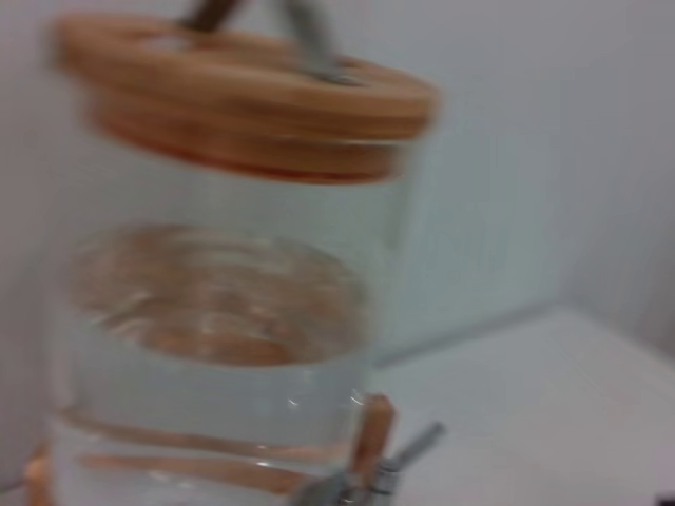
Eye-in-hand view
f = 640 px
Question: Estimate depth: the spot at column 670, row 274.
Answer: about 107.2 cm

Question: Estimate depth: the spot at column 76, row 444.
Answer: about 31.5 cm

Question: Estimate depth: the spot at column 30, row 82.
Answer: about 32.0 cm

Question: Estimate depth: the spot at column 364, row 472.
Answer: about 36.3 cm

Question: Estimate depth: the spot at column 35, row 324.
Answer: about 38.0 cm

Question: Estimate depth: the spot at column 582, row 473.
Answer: about 55.0 cm

